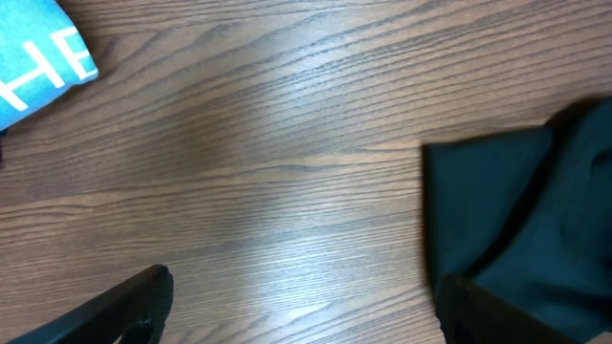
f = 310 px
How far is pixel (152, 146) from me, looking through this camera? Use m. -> About 0.267 metres.
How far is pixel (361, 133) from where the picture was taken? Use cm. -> That's 28.9 centimetres.
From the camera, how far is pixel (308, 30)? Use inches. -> Around 10.2 inches.
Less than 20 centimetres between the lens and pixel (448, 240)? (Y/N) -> N
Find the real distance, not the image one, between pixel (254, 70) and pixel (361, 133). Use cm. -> It's about 11.1 centimetres.
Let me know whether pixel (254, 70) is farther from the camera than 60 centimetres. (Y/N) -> N
